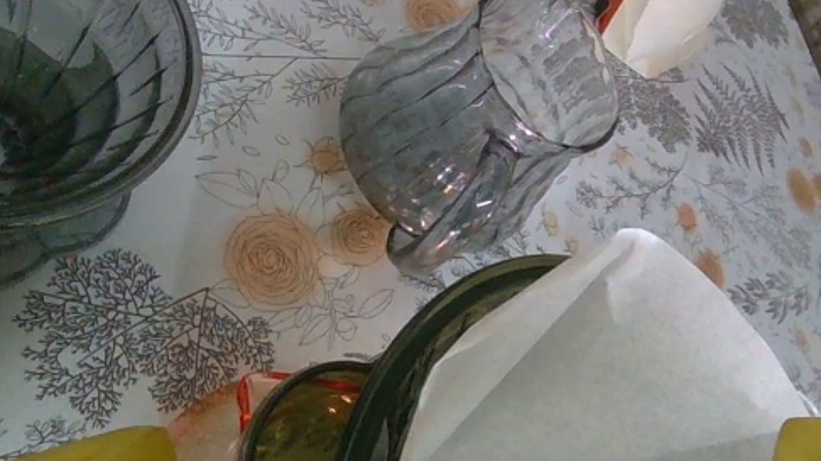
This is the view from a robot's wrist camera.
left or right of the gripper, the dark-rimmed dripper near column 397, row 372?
Left

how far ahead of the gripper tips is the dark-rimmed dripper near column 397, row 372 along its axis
~11 millimetres

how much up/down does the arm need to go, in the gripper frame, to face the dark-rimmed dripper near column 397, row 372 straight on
6 millimetres up

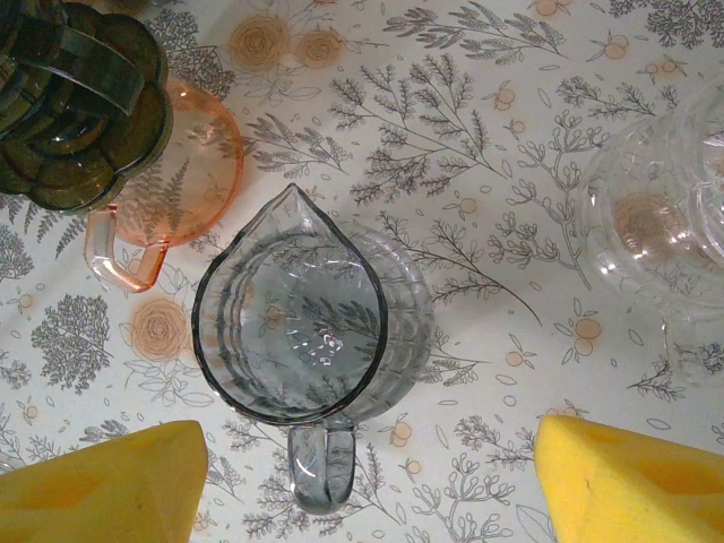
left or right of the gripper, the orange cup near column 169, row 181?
Left

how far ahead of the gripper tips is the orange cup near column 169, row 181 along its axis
~214 millimetres

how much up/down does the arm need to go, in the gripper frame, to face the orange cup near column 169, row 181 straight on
4 millimetres up

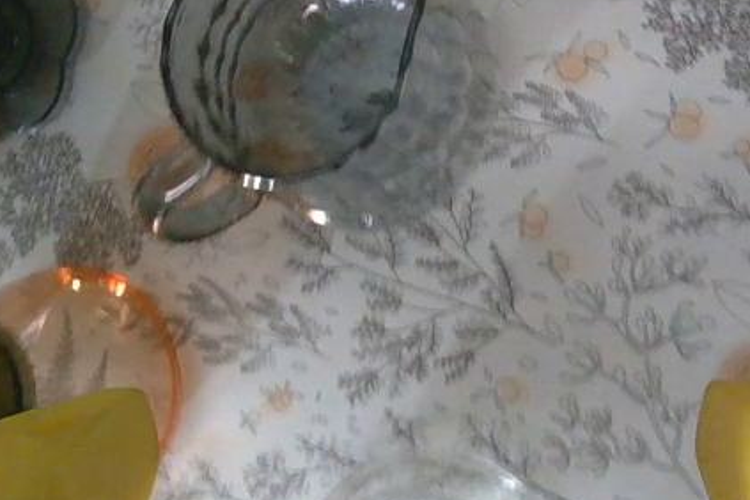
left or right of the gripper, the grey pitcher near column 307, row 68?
Left

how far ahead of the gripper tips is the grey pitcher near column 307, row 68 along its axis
~216 millimetres

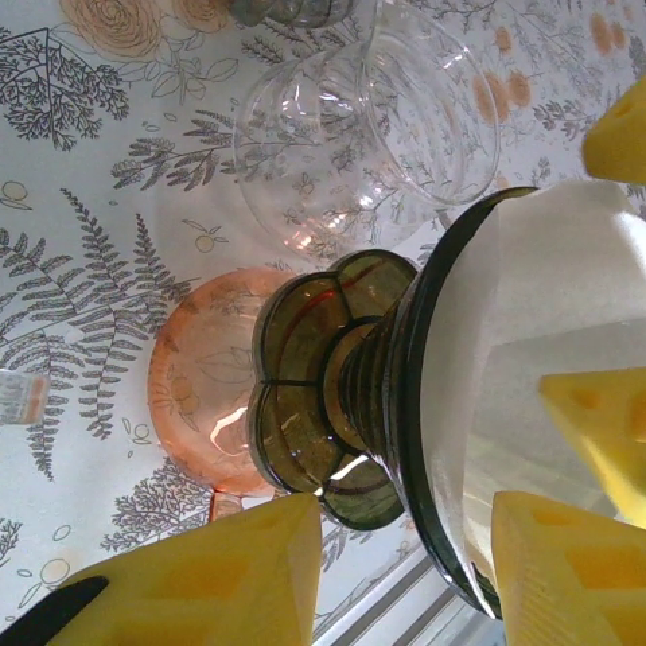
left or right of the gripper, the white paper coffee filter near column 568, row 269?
Right

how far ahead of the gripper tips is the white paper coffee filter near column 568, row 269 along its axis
~32 millimetres

